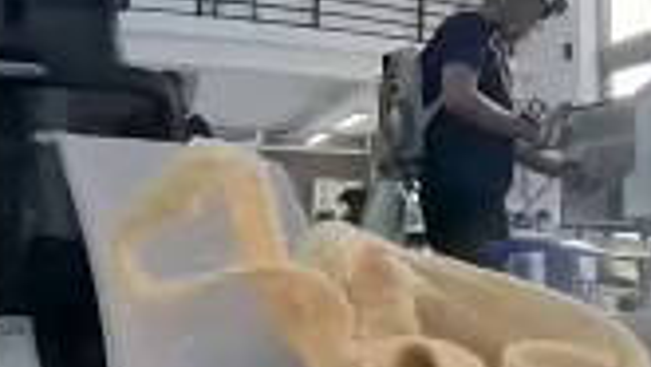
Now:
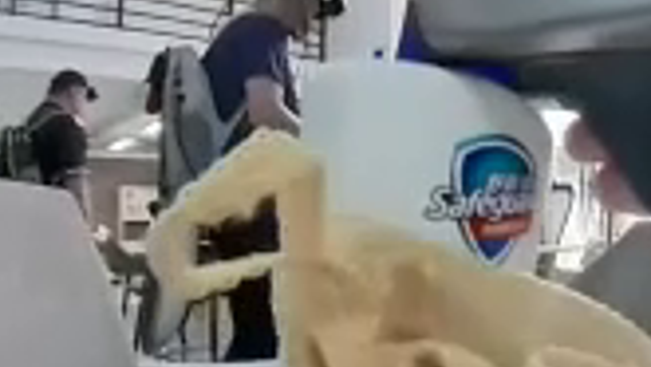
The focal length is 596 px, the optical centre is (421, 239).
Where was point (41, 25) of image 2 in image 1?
[243, 26]
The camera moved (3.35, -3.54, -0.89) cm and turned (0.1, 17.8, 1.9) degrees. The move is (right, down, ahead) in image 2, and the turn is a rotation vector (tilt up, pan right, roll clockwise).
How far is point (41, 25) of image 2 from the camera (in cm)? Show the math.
Match in image 1: (243, 26)
Lens distortion: too large to triangulate
Depth by eye ≈ 442.6 cm
